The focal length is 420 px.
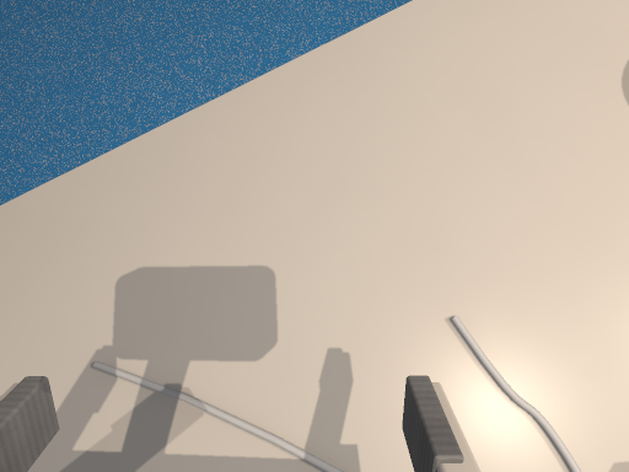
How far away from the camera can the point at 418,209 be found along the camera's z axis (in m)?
0.225

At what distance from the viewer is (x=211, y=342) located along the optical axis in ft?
0.726

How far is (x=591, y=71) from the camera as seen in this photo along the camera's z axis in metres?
0.234

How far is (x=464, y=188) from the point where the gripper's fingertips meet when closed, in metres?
0.167

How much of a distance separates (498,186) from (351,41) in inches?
5.03

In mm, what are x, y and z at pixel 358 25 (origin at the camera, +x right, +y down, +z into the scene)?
(139, -670, 1340)

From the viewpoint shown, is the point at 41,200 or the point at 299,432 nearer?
the point at 299,432

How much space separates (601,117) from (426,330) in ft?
0.486

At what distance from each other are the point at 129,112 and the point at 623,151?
1.434 m

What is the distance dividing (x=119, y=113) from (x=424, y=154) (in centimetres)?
138.9

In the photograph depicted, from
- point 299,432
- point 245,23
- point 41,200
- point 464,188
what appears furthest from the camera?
point 245,23

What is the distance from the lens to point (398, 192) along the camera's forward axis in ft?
0.754

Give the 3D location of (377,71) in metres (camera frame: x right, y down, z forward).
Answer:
(0.038, -0.099, 0.255)

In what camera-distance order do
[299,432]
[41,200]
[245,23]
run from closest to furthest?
1. [299,432]
2. [41,200]
3. [245,23]

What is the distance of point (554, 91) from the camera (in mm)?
233

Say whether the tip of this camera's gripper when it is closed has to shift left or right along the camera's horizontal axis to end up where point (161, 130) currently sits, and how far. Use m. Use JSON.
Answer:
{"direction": "left", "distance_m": 0.074}

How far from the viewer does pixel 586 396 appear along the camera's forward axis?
18.8 centimetres

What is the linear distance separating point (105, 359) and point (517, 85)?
0.274 m

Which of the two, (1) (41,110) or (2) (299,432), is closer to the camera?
(2) (299,432)

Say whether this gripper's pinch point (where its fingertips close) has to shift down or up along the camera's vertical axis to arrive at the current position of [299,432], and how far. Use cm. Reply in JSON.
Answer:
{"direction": "down", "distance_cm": 4.9}

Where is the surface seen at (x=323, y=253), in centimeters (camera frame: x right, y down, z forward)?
(0.5, 1.0, 22.6)

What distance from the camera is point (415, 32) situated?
0.849 feet

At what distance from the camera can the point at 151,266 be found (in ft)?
0.786

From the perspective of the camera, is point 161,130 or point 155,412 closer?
point 155,412

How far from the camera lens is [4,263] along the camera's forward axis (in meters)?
0.255

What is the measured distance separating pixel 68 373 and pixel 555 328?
9.87 inches

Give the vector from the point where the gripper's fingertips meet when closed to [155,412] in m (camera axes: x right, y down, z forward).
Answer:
(-0.058, 0.045, 0.101)
